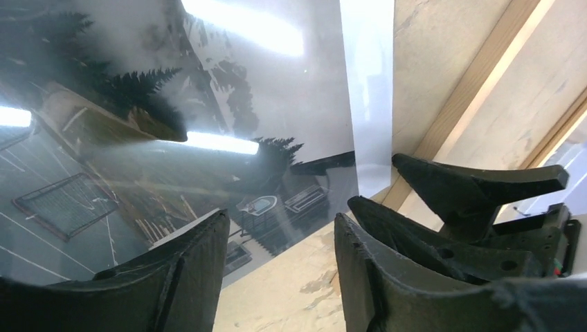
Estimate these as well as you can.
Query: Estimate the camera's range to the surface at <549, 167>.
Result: 20.7 centimeters
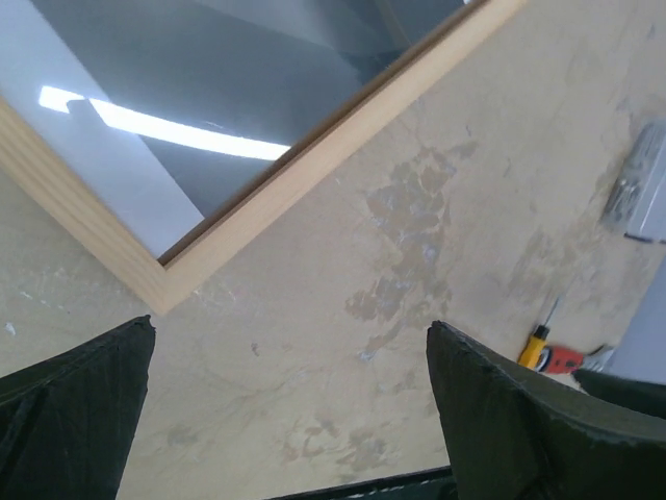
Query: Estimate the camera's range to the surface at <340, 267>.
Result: 33.1 centimeters
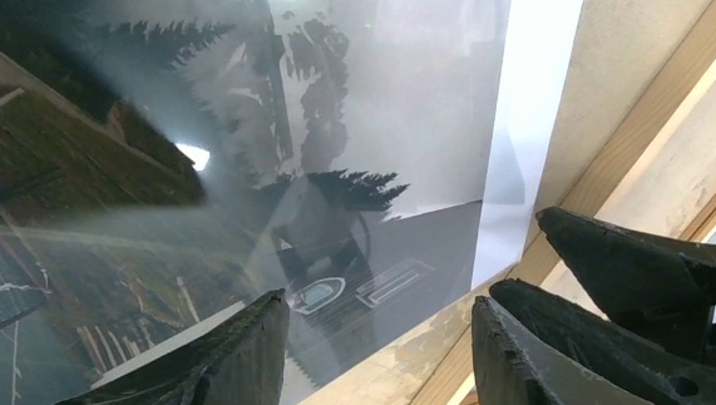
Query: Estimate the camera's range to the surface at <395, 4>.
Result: 14.9 centimeters
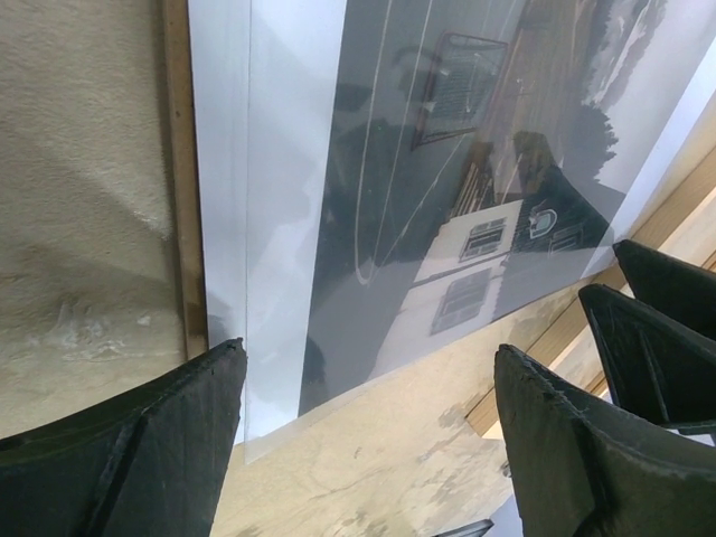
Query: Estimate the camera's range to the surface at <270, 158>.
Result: 13.3 centimeters
